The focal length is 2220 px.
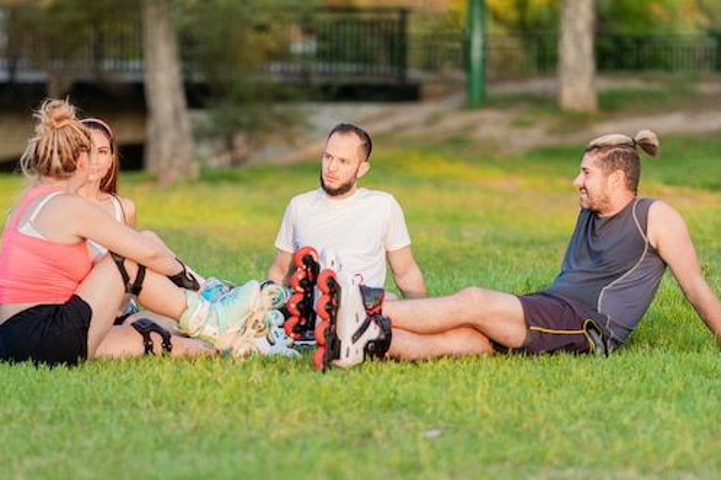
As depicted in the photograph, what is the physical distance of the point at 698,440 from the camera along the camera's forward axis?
29.1 feet

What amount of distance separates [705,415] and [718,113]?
35750 mm

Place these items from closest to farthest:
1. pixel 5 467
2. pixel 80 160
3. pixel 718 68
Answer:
pixel 5 467 → pixel 80 160 → pixel 718 68

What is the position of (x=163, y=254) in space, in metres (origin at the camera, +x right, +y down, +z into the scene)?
(-1.00, 0.07, 11.27)

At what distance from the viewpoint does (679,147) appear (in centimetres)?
3996

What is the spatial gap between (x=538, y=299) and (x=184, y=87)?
39.6 meters

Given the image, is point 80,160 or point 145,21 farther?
point 145,21

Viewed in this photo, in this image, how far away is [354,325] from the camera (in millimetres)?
10606

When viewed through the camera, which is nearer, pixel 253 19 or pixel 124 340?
pixel 124 340

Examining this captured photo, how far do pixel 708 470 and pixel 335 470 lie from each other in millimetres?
1408

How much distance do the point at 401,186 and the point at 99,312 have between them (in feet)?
75.0

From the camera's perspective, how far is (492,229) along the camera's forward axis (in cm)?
2501

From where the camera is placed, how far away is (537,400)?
9.86 meters

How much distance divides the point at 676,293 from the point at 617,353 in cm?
270

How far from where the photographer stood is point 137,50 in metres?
52.8

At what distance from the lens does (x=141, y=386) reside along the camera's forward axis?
33.7 ft

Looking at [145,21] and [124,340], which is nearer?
[124,340]

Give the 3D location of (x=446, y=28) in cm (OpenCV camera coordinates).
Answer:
(248, -613, 6424)

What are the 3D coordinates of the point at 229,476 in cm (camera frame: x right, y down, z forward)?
(-46, 83, 780)

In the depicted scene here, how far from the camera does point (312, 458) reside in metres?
8.17

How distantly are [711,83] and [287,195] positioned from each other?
1973 cm

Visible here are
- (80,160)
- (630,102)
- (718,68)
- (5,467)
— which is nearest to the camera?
(5,467)

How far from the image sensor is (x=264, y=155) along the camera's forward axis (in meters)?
48.4
